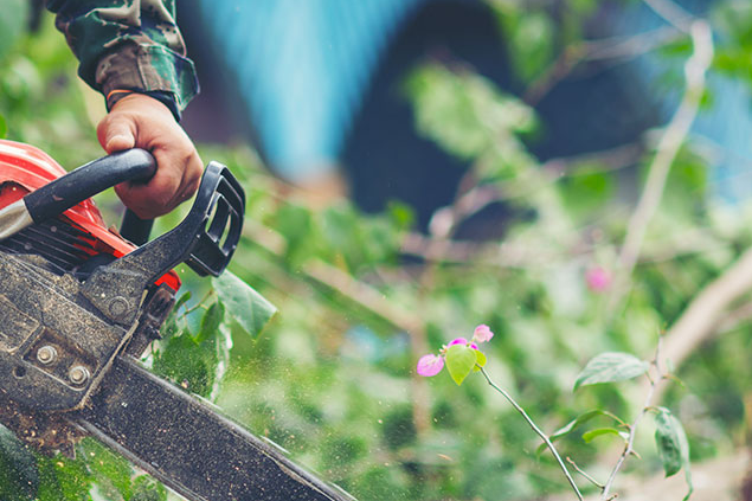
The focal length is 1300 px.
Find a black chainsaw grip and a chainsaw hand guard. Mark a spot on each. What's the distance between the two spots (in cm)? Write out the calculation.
Black chainsaw grip: pixel (89, 182), depth ≈ 108.6 cm
Chainsaw hand guard: pixel (175, 246), depth ≈ 109.2 cm
Gap in the image plane ≈ 8.8 cm
Depth gap = 109.2 - 108.6 = 0.6 cm
Distance = √(gap in the image plane² + depth gap²) = √(8.8² + 0.6²) = 8.8 cm
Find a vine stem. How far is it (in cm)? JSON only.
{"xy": [542, 438], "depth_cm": 113.0}
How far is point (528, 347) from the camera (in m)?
2.227
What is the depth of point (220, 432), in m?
1.105
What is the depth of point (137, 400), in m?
1.107
